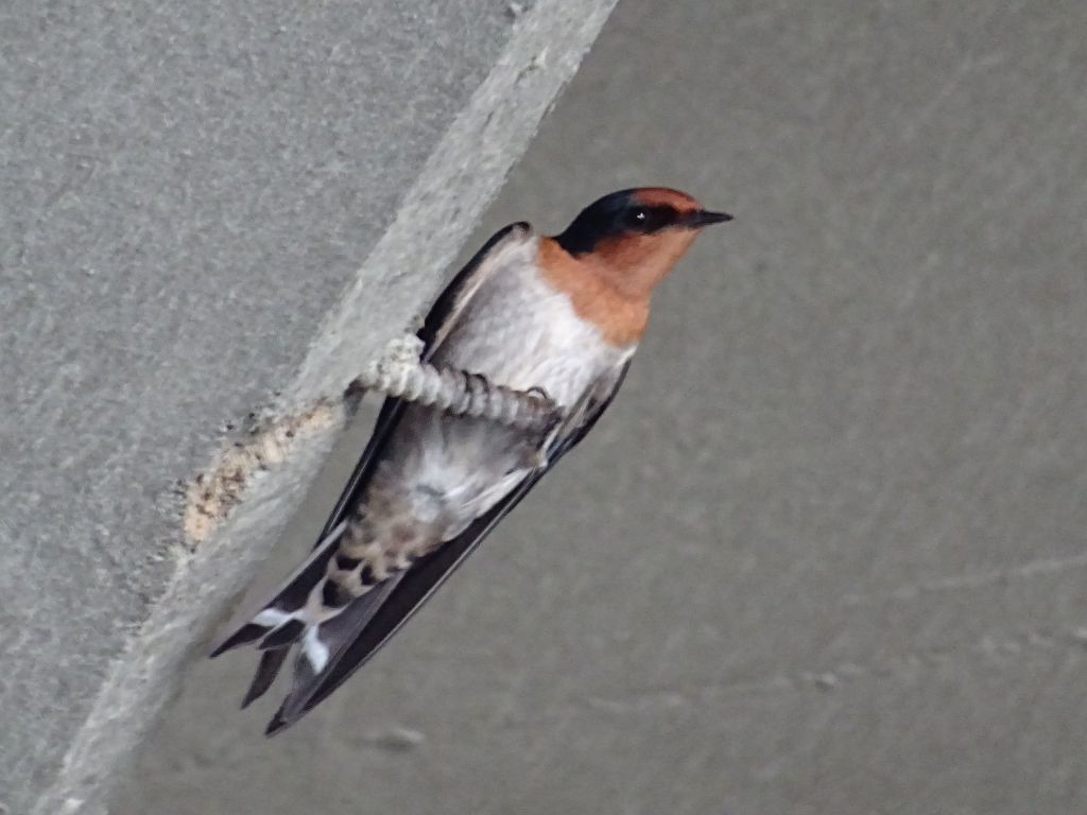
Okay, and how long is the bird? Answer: Approximately 13.5 centimetres.
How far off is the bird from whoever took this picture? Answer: Approximately 43.9 centimetres.
